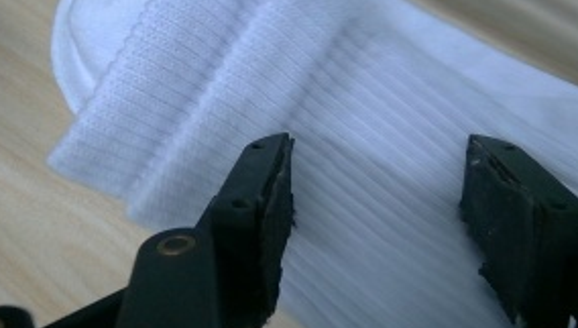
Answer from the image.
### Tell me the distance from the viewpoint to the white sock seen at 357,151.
approx. 10.5 centimeters

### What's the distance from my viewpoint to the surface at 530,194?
approx. 6.9 centimeters

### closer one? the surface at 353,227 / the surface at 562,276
the surface at 562,276

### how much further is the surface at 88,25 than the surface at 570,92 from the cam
approx. 3.0 centimeters

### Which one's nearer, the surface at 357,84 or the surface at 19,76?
the surface at 357,84

